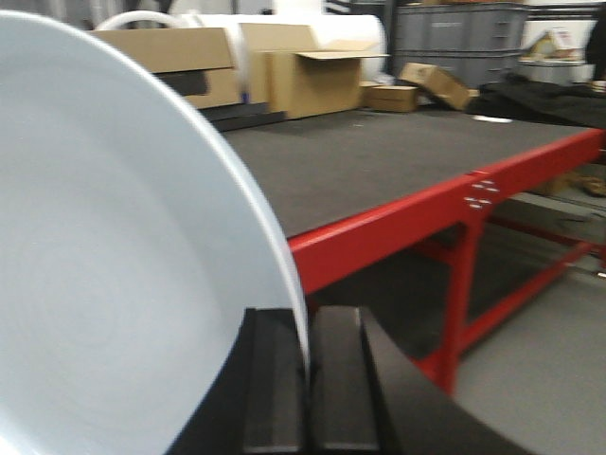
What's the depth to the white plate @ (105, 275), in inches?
6.0
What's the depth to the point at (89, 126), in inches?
5.4
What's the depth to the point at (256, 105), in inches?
54.8
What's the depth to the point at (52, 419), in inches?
6.3
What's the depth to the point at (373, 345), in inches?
3.7
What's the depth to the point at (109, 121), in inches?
5.3
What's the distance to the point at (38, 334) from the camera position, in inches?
6.3
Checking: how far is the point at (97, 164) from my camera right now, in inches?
5.6
